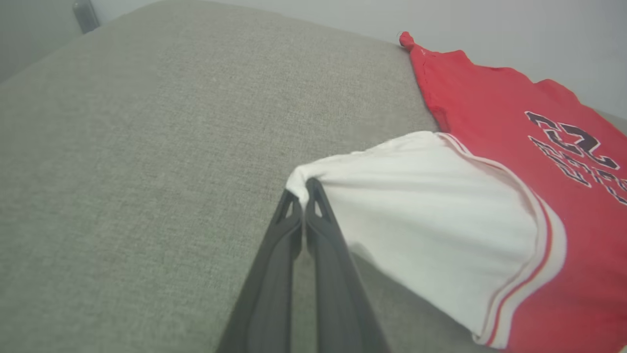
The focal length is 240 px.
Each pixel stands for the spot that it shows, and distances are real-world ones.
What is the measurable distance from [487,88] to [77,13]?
3.010ft

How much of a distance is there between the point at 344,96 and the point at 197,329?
8.56 inches

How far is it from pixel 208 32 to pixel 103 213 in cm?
25.4

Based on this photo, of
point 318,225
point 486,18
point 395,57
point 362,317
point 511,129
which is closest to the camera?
point 362,317

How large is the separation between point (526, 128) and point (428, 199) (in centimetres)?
22.3

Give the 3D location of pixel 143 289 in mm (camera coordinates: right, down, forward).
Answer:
(-91, 65, 123)

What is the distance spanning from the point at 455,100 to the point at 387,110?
0.095 metres

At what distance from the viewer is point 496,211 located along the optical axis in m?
0.145

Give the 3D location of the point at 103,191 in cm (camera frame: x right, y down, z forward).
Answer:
(-13.3, 1.5, 14.7)

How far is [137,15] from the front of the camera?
1.029 feet

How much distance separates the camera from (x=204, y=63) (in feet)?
0.803

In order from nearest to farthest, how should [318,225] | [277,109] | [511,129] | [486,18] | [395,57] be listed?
1. [318,225]
2. [277,109]
3. [511,129]
4. [395,57]
5. [486,18]

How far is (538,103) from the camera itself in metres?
0.324

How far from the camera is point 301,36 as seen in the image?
329 millimetres

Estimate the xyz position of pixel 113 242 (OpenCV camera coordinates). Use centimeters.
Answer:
(-11.5, 4.3, 13.2)

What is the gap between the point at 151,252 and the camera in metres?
0.133

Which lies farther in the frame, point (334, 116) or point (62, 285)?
point (334, 116)

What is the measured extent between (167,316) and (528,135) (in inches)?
14.04

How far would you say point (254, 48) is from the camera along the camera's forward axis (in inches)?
11.10

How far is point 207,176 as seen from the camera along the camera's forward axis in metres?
0.164

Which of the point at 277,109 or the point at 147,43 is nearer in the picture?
the point at 277,109

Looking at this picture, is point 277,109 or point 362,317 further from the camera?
point 277,109

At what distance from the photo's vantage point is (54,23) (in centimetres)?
51.4
